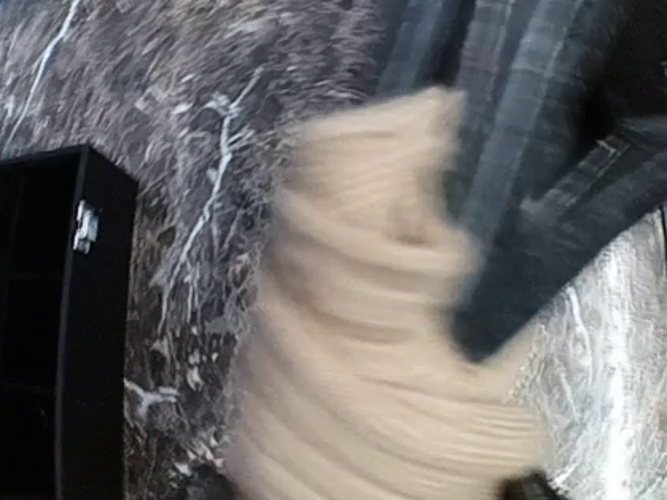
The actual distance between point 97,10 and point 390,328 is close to 587 mm.
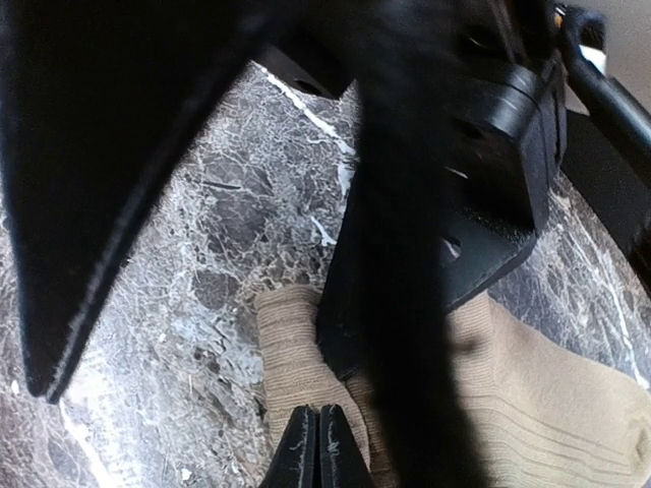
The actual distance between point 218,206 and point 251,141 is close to 43 mm.
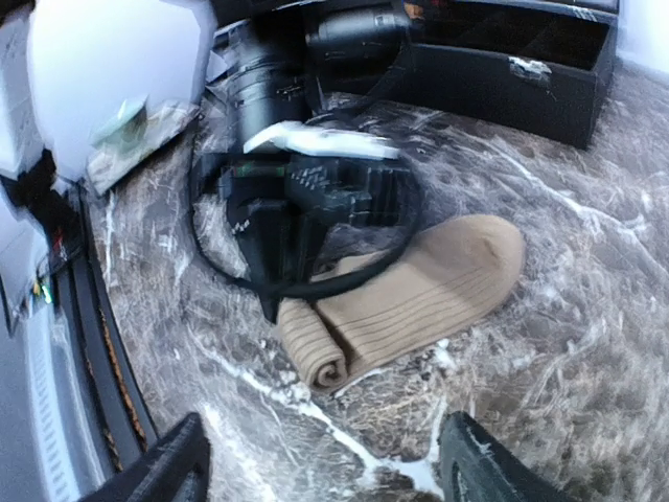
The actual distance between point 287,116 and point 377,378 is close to 158 mm.
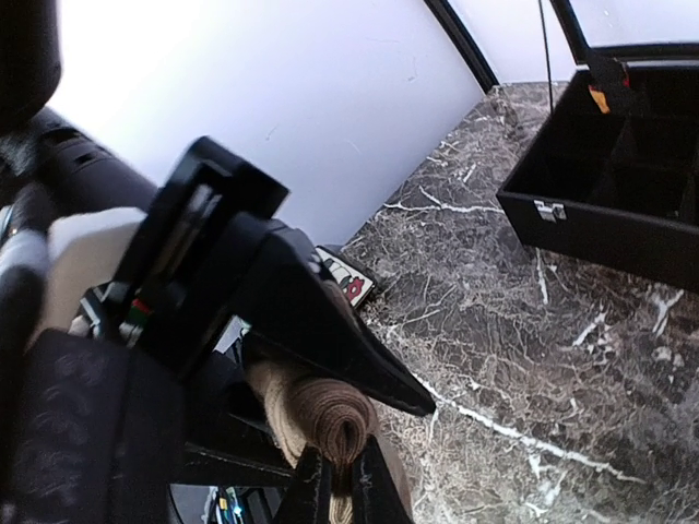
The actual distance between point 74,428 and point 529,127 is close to 608 mm.
